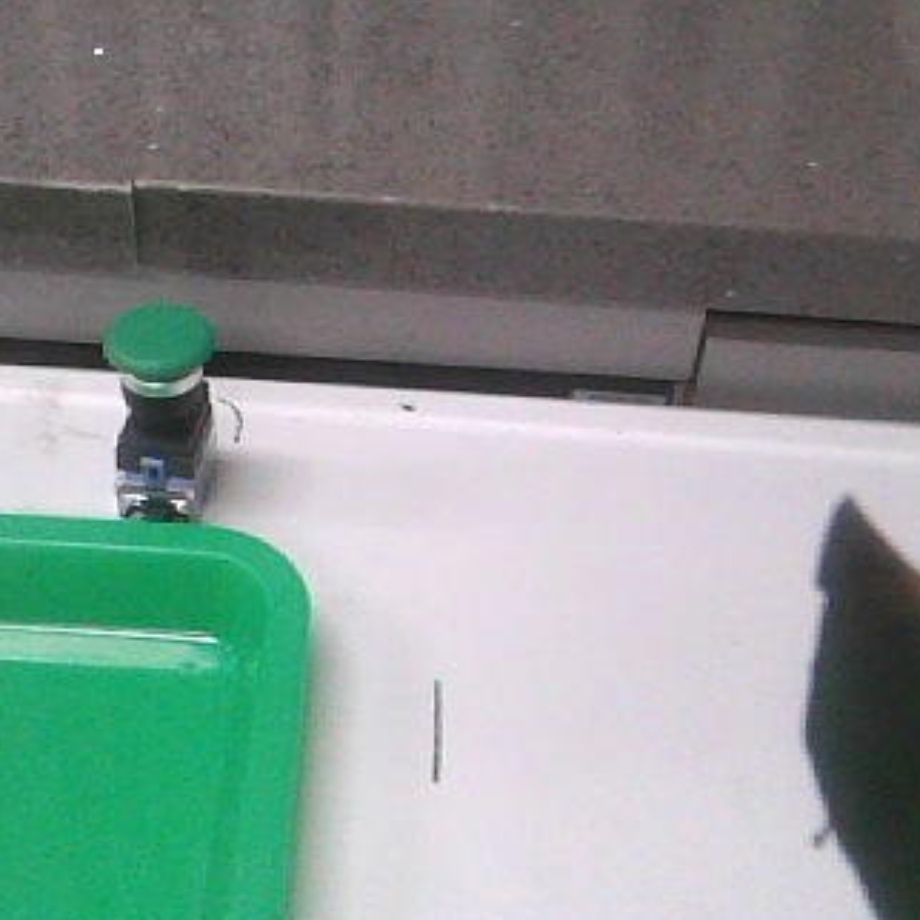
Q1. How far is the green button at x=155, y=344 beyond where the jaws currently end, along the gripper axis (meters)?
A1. 0.346

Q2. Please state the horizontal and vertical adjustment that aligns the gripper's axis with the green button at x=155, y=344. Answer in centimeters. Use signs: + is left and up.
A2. 6.7, -11.8

